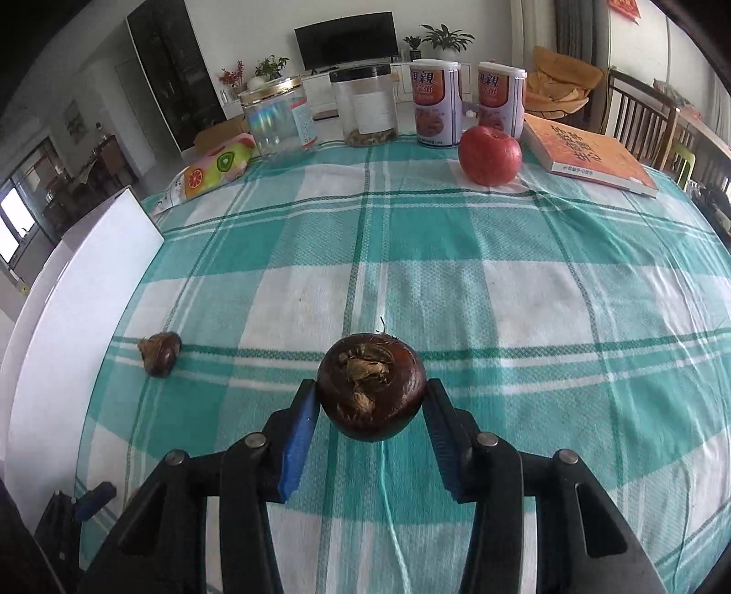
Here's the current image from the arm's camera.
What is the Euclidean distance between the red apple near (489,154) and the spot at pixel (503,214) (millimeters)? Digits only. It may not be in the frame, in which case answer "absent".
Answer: 61
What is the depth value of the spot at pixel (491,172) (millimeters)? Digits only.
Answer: 230
